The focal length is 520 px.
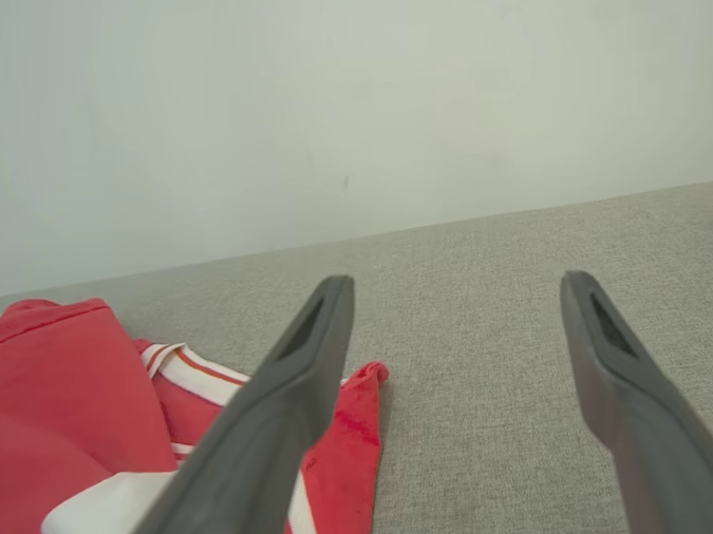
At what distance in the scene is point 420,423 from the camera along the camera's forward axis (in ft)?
0.80

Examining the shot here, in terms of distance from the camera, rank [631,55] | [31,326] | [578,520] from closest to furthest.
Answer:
1. [578,520]
2. [31,326]
3. [631,55]

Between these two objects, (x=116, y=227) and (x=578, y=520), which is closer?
(x=578, y=520)

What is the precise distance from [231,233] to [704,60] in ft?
1.92

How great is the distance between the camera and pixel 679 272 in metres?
0.28

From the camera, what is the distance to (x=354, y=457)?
0.22 metres

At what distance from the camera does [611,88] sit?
514mm

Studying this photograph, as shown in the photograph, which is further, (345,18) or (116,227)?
(116,227)

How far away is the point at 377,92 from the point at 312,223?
0.18 metres

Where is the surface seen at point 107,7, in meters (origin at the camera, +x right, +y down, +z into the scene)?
(-0.257, -0.273, 0.609)

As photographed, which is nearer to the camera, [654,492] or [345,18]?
[654,492]

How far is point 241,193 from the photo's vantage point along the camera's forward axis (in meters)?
0.67

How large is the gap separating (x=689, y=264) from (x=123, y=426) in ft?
1.07

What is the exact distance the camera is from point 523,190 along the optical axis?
23.09 inches

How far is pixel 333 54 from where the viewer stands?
0.57m

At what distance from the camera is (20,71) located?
0.66 meters

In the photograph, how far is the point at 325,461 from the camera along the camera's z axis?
0.21 meters

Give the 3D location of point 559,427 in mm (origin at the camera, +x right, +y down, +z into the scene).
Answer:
(90, 73, 216)

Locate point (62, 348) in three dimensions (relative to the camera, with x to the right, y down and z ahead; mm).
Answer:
(-168, 48, 342)

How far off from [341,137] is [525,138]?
21.0 cm

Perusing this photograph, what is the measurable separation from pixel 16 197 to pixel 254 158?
0.32m

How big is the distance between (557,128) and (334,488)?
478mm

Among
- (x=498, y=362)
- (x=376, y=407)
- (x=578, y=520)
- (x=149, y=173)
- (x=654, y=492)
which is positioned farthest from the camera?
(x=149, y=173)
